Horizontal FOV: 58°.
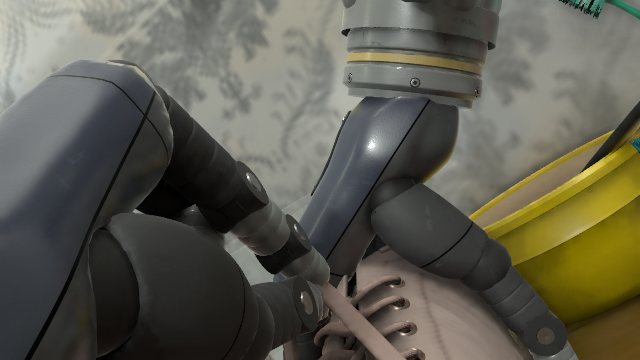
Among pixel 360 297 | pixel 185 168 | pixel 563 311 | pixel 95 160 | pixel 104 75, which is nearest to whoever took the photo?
pixel 95 160

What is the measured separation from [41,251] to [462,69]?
0.590 ft

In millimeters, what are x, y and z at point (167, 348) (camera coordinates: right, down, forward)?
(-27, 30, 102)

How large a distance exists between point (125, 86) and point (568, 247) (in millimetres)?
251

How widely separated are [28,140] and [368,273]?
0.147 meters

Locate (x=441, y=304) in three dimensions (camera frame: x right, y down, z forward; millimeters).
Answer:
(44, 45, 207)

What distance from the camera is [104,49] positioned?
549 millimetres

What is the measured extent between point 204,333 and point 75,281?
31 millimetres

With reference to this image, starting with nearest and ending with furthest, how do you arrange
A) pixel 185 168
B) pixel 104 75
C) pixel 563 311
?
pixel 104 75 < pixel 185 168 < pixel 563 311

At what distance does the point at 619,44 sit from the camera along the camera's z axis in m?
0.406

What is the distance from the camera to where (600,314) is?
306 millimetres

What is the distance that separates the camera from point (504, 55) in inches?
17.01

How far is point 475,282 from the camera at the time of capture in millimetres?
225

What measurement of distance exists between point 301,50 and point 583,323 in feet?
0.988

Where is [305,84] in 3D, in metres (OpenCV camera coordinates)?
(-0.012, -0.081, 0.486)

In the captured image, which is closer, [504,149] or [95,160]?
[95,160]

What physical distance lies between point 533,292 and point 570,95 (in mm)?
244

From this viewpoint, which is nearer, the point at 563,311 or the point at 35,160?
the point at 35,160

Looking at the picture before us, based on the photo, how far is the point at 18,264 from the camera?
0.255ft

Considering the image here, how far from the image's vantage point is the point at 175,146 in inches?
5.68

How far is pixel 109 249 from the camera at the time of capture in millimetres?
95

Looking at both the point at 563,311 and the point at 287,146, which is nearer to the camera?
the point at 563,311

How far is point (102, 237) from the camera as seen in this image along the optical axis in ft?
0.319
